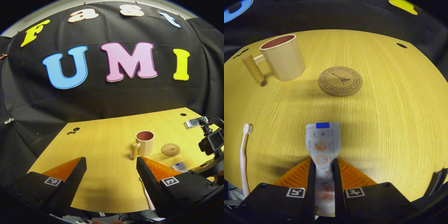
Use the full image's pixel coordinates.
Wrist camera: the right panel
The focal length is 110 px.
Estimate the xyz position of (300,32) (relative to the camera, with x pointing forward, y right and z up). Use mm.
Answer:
(409, -169, 476)

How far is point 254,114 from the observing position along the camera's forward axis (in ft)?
0.587

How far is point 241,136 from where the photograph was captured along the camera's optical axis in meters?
0.153

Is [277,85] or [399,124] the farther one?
[277,85]

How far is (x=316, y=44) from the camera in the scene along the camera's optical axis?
314mm

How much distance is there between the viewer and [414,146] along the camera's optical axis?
5.89 inches

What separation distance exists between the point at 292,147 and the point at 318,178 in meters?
0.072

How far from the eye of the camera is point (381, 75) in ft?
0.748

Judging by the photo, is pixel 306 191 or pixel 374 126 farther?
pixel 374 126

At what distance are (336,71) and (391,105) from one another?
0.144 metres

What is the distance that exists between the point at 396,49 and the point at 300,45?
365mm

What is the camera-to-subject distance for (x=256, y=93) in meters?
0.205

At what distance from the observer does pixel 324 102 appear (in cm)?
19.2

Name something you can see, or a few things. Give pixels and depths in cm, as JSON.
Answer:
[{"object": "toothpaste", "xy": [323, 142], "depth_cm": 12.7}]

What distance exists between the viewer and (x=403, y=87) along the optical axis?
21.2 centimetres

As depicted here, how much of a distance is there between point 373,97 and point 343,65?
12.2 centimetres

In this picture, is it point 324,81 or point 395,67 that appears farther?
point 395,67

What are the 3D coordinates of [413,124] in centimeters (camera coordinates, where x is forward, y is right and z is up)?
(16.9, 14.8, -2.7)
